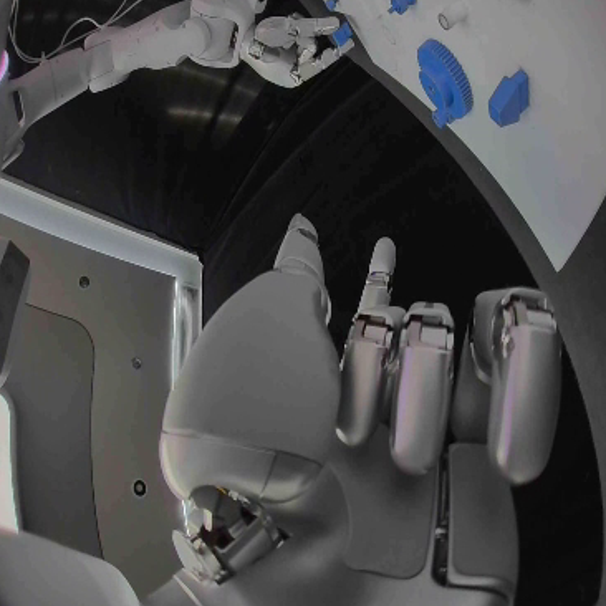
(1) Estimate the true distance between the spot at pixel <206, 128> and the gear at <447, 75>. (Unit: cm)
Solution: About 120.8 cm apart.
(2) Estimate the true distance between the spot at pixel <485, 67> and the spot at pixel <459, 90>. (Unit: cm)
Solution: About 3.5 cm apart.
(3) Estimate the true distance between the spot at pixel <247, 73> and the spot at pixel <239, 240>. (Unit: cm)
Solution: About 71.2 cm apart.
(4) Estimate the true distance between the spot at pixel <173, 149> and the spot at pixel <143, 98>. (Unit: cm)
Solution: About 29.1 cm apart.
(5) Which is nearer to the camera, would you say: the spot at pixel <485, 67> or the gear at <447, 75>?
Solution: That would be the spot at pixel <485, 67>.
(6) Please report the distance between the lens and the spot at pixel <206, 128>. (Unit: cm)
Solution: The spot at pixel <206, 128> sits about 97.0 cm away.
